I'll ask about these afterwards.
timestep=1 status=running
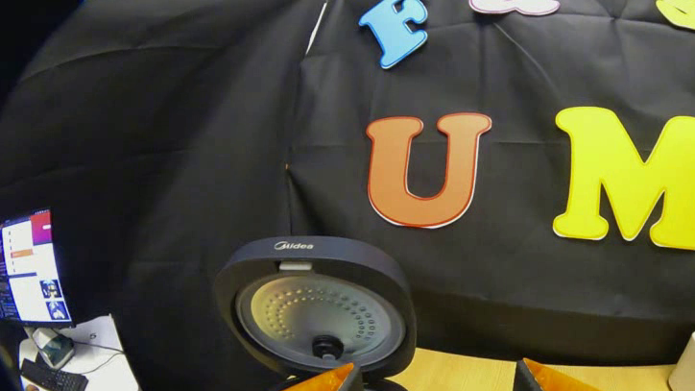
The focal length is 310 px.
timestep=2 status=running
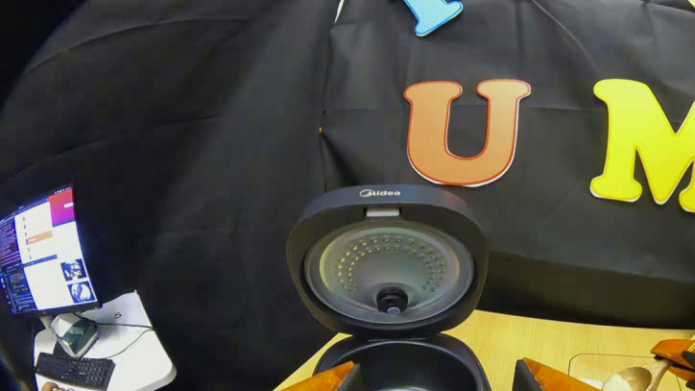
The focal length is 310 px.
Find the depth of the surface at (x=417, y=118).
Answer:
approximately 732 millimetres
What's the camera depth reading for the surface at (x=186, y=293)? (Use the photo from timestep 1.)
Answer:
approximately 778 millimetres
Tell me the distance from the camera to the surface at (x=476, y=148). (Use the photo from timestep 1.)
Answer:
approximately 569 millimetres
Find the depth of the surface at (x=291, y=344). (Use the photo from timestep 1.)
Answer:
approximately 338 millimetres
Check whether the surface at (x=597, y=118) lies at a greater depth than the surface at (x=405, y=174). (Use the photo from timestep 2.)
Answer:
no
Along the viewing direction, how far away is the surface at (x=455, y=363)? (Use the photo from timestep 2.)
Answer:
approximately 311 millimetres
